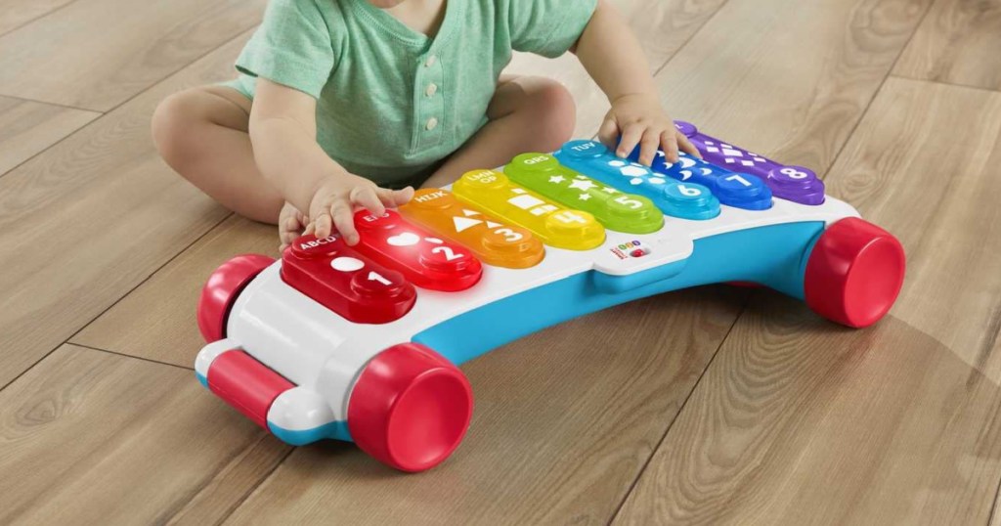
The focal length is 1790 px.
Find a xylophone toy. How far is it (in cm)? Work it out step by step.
Position in the image: (515, 283)
Edges: (195, 363), (850, 207)
Size in pixels = √((850 - 195)² + (363 - 207)²) = 673 px
True size ≈ 54.3 cm
Depth = focal length · true size / size in pixels = 1790 · 54.3 / 673 = 144.4 cm
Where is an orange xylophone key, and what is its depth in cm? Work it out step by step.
Position in the image: (474, 230)
Edges: (412, 200), (542, 259)
Size in pixels = √((542 - 412)² + (259 - 200)²) = 143 px
True size ≈ 11.7 cm
Depth = focal length · true size / size in pixels = 1790 · 11.7 / 143 = 146.5 cm
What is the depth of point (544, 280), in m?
1.417
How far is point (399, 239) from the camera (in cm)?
145.6
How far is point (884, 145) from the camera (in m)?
1.934
